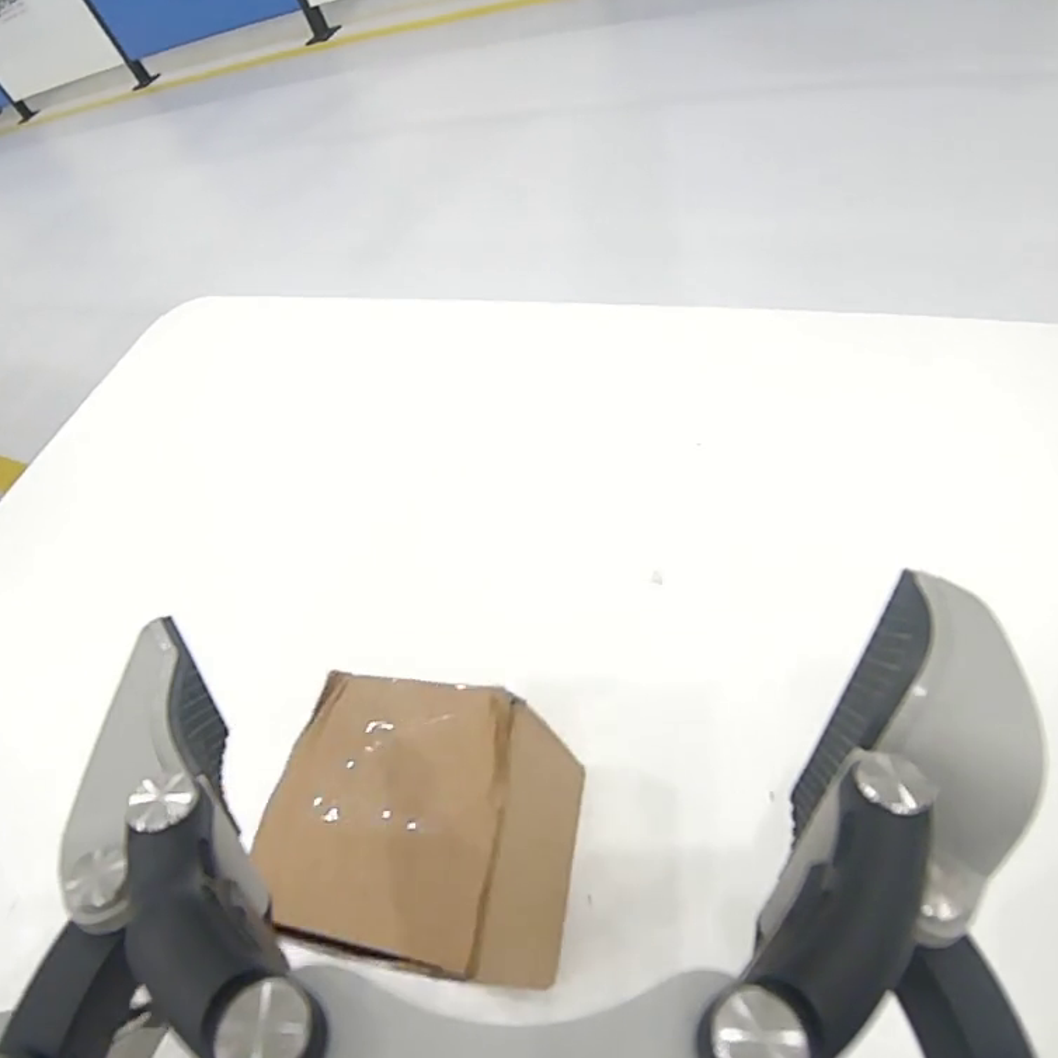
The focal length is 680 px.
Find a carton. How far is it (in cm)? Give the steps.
Position in the image: (411, 838)
Edge pixels: (396, 961), (438, 682)
Size in pixels = √((438 - 396)² + (961 - 682)²) = 282 px
Physical size ≈ 7.8 cm
Depth = focal length × physical size / size in pixels = 680 × 7.8 / 282 = 18.8 cm
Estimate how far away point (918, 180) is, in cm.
140.0
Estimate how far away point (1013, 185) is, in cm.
130.7
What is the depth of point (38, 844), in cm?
33.3
